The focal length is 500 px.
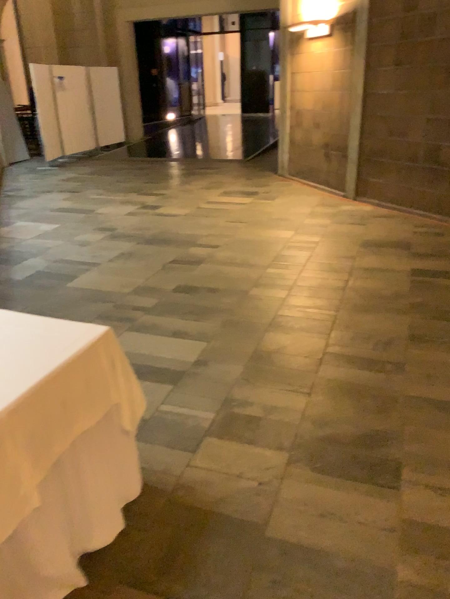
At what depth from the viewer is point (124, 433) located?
1.89 m

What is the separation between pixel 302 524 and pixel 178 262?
300cm

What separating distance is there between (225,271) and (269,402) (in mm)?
1895

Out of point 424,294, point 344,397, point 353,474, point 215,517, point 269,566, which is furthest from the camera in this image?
point 424,294

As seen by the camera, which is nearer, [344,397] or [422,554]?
[422,554]

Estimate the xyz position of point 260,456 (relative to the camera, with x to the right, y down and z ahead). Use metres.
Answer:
(0.16, 0.71, 2.17)

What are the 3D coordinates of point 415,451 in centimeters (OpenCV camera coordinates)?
(83, 69, 216)

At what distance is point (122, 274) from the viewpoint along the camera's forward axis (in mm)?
4293

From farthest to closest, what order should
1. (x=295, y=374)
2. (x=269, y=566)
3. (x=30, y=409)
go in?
1. (x=295, y=374)
2. (x=269, y=566)
3. (x=30, y=409)

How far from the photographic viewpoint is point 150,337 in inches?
127

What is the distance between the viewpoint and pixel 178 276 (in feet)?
13.8

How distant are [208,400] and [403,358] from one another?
3.88 feet

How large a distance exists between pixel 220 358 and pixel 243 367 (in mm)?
174

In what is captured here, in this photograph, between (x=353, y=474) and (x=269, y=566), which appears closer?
(x=269, y=566)

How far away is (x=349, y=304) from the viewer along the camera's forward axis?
3.59 metres

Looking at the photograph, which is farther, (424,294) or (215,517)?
(424,294)

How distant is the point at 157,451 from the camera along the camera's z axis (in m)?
2.20

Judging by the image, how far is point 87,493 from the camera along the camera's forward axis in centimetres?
169

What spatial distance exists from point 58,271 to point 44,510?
124 inches

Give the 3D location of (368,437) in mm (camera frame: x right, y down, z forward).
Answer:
(653, 657, 2252)

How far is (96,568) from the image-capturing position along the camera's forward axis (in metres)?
1.67

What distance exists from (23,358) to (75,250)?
3492mm

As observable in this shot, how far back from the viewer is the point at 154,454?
219 centimetres
